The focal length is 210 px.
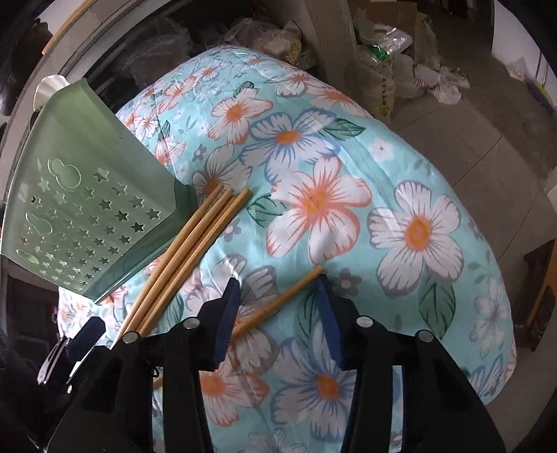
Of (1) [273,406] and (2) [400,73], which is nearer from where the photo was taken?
(1) [273,406]

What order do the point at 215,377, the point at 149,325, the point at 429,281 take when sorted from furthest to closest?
the point at 149,325 → the point at 215,377 → the point at 429,281

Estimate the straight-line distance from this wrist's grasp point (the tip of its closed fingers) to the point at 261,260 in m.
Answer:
0.021

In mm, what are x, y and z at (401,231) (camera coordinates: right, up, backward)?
(73, -1, -108)

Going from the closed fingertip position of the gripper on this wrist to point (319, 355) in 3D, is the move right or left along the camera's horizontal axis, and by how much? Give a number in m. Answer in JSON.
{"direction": "right", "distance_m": 0.022}

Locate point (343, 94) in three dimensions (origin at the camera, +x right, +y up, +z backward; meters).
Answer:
(0.064, 0.129, -0.167)

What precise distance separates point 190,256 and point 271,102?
0.148 metres

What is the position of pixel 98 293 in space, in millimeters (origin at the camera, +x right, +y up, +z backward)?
(-198, -71, -170)

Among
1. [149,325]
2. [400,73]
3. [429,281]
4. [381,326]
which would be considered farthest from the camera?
[400,73]

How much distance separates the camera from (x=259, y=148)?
0.157m

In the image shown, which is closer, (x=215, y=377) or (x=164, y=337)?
(x=164, y=337)

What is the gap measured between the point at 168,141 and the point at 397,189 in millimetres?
237

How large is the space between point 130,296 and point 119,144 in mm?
138

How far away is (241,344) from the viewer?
0.388 ft

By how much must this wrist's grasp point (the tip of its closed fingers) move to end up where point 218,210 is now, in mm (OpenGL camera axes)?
(-42, 50, -21)

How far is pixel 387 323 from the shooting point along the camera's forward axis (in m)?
0.094

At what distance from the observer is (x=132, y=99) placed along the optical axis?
28.9 cm

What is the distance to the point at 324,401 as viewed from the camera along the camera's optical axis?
0.088 meters

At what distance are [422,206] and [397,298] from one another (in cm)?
5.7

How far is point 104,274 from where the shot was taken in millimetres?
154

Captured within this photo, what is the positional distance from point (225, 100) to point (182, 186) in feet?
0.336

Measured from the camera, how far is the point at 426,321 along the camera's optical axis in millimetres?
86

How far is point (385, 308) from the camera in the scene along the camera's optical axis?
0.098m

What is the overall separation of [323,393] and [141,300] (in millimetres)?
153

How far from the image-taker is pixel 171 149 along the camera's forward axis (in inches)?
8.22

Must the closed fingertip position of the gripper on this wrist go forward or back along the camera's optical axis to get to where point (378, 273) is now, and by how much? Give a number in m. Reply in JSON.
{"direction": "back", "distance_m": 0.023}

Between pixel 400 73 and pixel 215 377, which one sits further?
pixel 400 73
